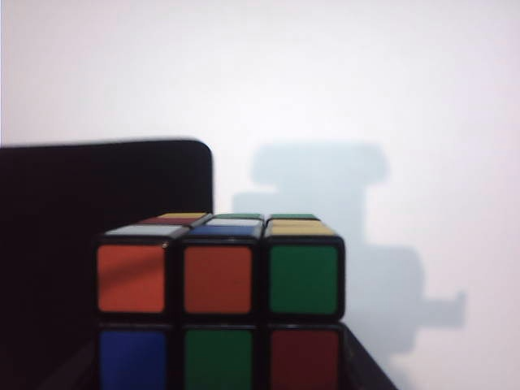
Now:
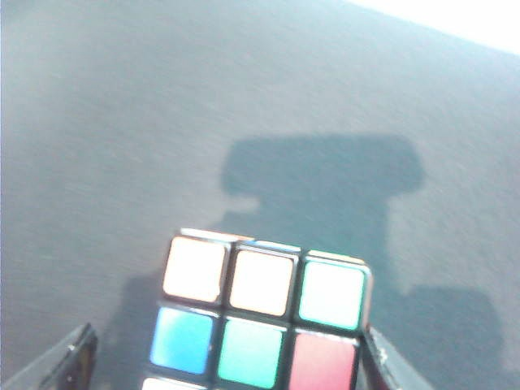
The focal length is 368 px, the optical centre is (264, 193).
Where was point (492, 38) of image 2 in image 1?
[49, 137]
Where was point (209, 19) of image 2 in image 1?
out of view
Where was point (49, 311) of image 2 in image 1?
out of view
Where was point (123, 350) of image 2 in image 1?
out of view
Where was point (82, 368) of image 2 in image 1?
on the gripper
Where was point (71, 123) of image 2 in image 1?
out of view
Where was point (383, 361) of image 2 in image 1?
on the gripper
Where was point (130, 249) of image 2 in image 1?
out of view
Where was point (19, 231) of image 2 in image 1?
out of view
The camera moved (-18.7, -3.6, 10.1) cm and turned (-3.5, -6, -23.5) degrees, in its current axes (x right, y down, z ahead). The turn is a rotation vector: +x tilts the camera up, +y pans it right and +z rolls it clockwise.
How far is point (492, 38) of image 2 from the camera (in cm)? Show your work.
In image 1: (49, 137)
Lens distortion: small
Without the rotation = (49, 137) rotated by (3.5, 6, 23.5) degrees = (136, 46)
Parallax in x = 136 − 492 = -356 px
Pixels from centre = 136 − 264 = -128 px
Depth = (focal length × move right − pixels from centre × move ahead) / parallax = (368 × (-18.7) − (-128) × 10.1) / (-356) = (-6881.6 − (-1292.8)) / (-356) = -5588.8 / (-356) = 15.7 cm
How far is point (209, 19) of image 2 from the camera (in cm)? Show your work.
In image 1: out of view, so can't triangulate
Estimated depth ≈ 17.5 cm
